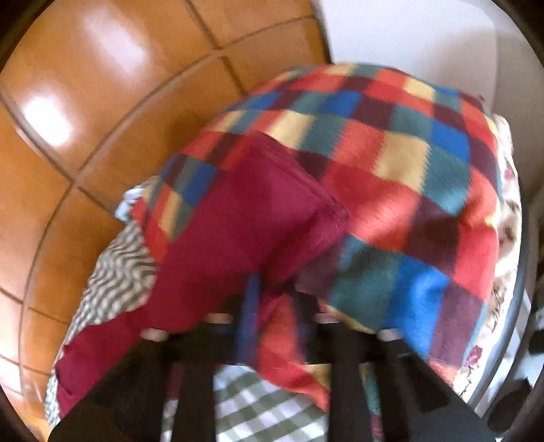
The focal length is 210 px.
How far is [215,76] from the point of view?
34.5 centimetres

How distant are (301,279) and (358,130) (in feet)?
0.412

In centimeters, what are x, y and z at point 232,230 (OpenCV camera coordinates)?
(-2.7, 0.3, 14.9)

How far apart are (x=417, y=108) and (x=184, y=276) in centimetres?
25.6

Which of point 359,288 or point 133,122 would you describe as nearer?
point 359,288

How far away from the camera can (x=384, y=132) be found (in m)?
0.136

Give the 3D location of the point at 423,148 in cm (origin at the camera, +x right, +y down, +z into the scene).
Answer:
(11.4, -5.7, 11.6)

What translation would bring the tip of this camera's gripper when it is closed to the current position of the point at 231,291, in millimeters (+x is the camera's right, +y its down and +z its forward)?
(-28, 9, 8)

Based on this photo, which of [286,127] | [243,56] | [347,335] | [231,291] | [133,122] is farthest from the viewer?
[243,56]

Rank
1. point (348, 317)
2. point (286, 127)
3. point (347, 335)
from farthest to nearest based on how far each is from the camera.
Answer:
point (286, 127)
point (348, 317)
point (347, 335)

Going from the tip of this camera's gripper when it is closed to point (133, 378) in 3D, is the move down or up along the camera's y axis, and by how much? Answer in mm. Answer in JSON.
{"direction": "down", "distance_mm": 21}

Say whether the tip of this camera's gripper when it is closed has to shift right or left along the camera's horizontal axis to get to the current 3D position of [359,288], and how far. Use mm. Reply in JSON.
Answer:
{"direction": "right", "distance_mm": 49}

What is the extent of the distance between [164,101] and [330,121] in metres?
0.328

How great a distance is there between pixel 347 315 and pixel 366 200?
0.238ft

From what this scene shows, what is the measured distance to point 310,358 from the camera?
0.076 meters

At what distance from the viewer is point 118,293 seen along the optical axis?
9.87 inches

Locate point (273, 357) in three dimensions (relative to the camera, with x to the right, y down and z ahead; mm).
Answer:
(2, 84, 115)

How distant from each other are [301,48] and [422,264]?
0.615 meters

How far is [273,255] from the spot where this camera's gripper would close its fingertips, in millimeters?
18

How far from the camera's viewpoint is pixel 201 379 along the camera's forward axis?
0.169 ft

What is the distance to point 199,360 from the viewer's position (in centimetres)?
6.0

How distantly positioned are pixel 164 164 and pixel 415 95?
43.8cm

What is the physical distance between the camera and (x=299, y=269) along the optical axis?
131mm

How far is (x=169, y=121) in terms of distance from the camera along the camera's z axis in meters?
0.339

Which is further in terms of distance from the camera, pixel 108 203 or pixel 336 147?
pixel 108 203

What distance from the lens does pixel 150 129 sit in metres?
0.322

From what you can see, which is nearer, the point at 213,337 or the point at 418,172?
the point at 213,337
